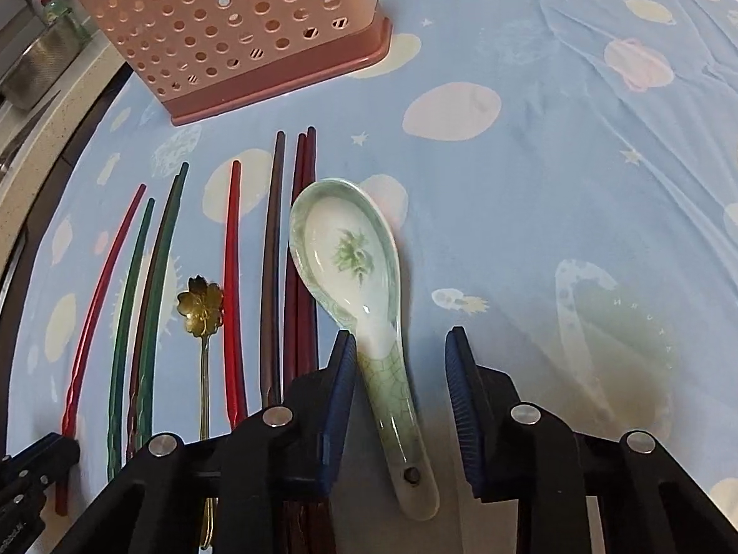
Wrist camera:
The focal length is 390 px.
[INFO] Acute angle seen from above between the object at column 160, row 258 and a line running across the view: 87°
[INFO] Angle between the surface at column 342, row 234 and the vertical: 68°
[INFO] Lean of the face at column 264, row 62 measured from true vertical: 6°
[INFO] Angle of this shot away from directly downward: 32°
